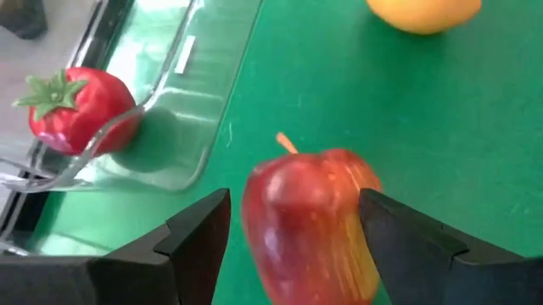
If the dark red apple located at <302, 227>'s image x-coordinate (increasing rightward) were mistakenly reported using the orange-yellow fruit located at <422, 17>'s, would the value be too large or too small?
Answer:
too large
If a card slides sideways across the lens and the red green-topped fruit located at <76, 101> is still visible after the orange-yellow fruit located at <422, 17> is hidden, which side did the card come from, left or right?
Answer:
right
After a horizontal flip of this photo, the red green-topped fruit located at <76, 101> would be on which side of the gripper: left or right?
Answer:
right
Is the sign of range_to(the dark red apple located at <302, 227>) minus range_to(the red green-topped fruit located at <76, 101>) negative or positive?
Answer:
negative
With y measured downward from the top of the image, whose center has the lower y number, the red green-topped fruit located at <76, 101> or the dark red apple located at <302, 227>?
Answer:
the red green-topped fruit
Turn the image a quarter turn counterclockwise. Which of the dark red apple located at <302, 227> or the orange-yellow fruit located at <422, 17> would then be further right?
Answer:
the dark red apple
